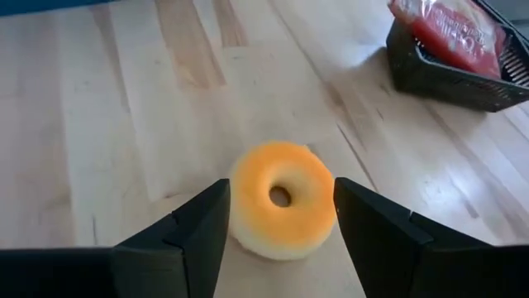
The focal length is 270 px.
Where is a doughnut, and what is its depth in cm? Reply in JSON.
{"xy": [282, 232], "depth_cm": 16.7}
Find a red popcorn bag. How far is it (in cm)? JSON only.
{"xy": [461, 36], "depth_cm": 27.3}
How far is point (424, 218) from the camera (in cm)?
7.2
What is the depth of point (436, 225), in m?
0.068
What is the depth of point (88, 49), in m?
0.240
